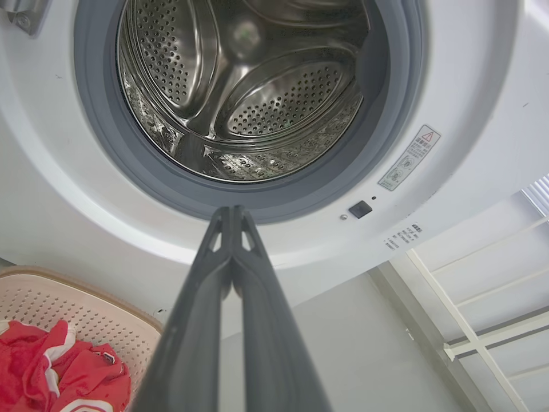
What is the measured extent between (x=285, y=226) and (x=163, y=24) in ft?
1.682

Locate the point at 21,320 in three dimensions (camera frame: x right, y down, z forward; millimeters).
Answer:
(-402, 184, 397)

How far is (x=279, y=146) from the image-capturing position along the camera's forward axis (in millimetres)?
728

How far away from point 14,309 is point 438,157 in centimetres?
62.1

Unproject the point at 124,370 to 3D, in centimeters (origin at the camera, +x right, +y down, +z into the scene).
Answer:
(-23.3, 25.9, 41.7)

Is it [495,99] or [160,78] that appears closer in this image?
[495,99]

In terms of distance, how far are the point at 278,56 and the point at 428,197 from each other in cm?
44.0

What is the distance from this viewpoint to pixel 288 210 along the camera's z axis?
1.270 ft

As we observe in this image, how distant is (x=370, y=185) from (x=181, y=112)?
51.6cm

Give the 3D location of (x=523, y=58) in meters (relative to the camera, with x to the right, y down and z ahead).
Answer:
(0.217, -0.129, 0.260)

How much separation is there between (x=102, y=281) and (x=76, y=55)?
35.9 cm

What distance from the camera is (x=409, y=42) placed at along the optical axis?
0.260 metres

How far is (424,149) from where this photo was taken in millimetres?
337

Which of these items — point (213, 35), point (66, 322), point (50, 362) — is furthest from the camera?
point (213, 35)

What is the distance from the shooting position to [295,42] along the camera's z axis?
23.34 inches

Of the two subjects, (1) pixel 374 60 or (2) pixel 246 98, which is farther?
(2) pixel 246 98

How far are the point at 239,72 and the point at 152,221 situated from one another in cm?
41.6

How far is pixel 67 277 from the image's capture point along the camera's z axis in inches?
14.66

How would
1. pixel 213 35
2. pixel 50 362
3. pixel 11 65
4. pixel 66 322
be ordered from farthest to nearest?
pixel 213 35
pixel 66 322
pixel 50 362
pixel 11 65

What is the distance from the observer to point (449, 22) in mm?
253

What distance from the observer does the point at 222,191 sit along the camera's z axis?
1.377 ft

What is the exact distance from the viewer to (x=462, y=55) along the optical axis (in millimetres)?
271

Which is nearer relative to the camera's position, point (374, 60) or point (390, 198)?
point (374, 60)
